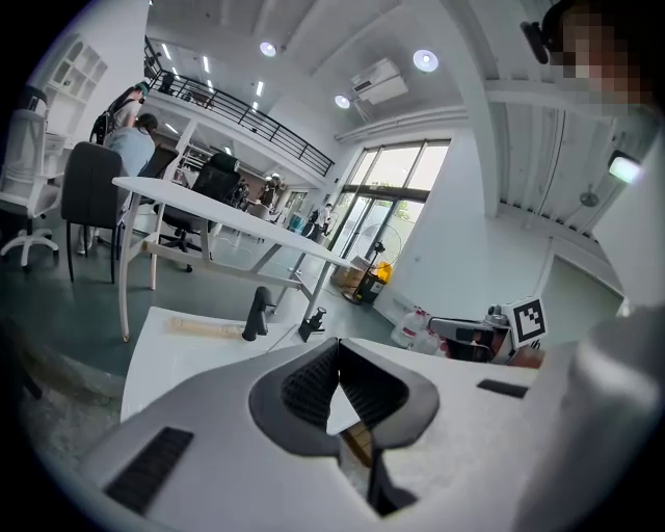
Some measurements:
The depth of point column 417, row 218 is 317 centimetres.
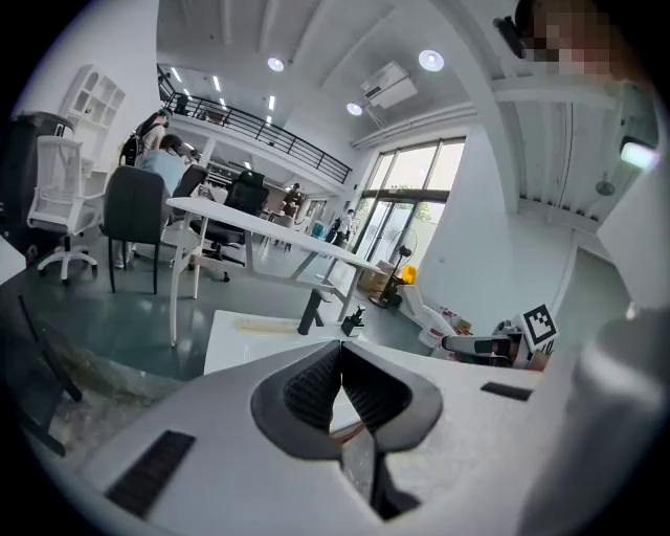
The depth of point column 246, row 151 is 416 centimetres.
